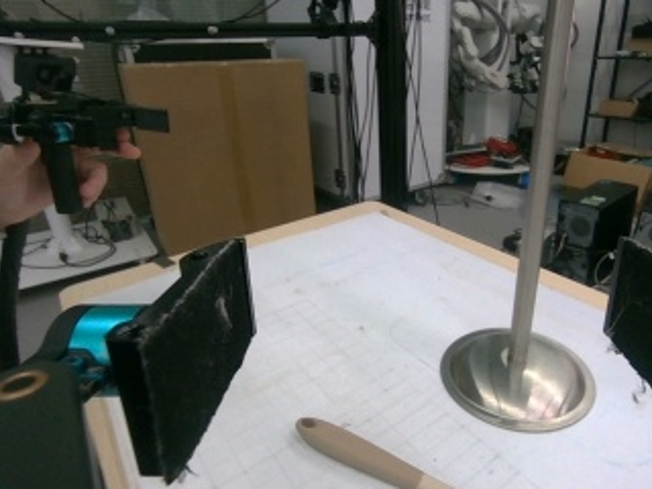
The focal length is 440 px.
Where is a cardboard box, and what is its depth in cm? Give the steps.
Location: (229, 178)
Endpoints: (143, 160), (308, 148)
Apparent size = √((308 − 143)² + (160 − 148)²) = 165 px
True size ≈ 70.9 cm
Depth = focal length × true size ÷ apparent size = 440 × 70.9 ÷ 165 = 189.1 cm
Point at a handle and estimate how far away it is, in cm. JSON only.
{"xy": [331, 439], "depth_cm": 35.9}
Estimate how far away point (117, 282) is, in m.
0.653
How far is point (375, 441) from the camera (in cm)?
37.4
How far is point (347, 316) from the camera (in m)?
0.543
